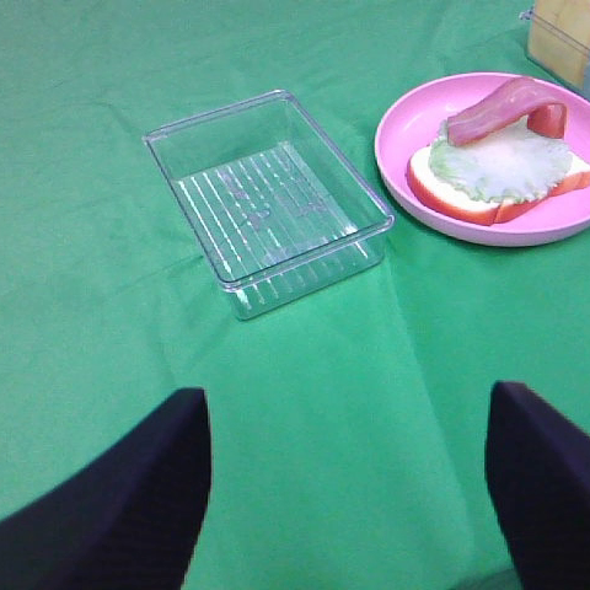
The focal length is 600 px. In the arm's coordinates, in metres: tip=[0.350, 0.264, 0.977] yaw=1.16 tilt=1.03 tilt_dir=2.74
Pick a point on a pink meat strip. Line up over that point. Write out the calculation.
Pink meat strip: pixel (518, 97)
Where the gripper would land: below the image
Error right in the image ≈ 0.145 m
Error up in the image ≈ 0.376 m
Image right, in the arm's axes = (cos(yaw), sin(yaw)) = (cos(1.16), sin(1.16)) = (0.399, 0.917)
Image up, in the arm's axes = (-sin(yaw), cos(yaw)) = (-0.917, 0.399)
Move = error right × image right + error up × image up = 0.145 × (0.399, 0.917) + 0.376 × (-0.917, 0.399) = (-0.287, 0.283) m
Goal = tip + move = (0.350, 0.264) + (-0.287, 0.283) = (0.063, 0.547) m
Length of the move = √((-0.287)² + 0.283²) = 0.403 m
Lined up to begin with (within 0.02 m)? 0.403 ≥ 0.02, so no
